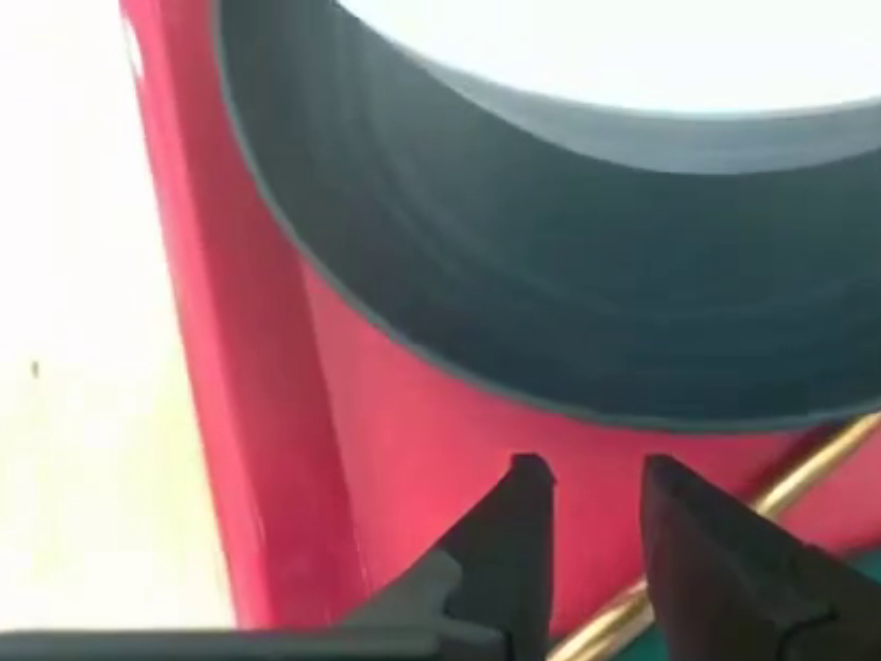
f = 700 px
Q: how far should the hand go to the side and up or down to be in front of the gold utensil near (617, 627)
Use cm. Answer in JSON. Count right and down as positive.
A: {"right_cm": 0.7, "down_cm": 4.2}
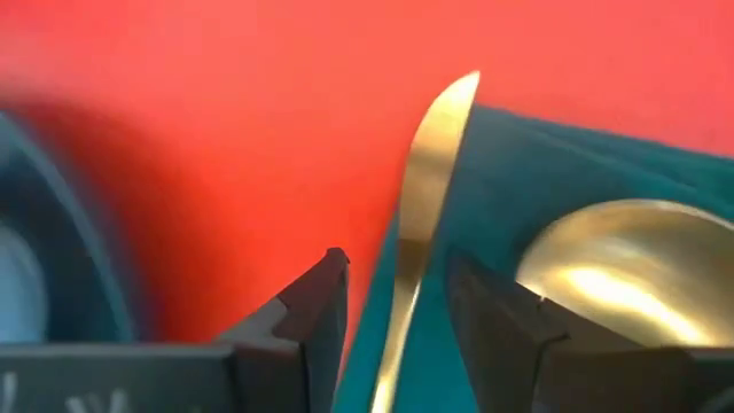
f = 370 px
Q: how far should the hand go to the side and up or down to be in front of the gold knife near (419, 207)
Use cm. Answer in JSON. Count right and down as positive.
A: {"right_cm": 0.5, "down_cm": -1.7}
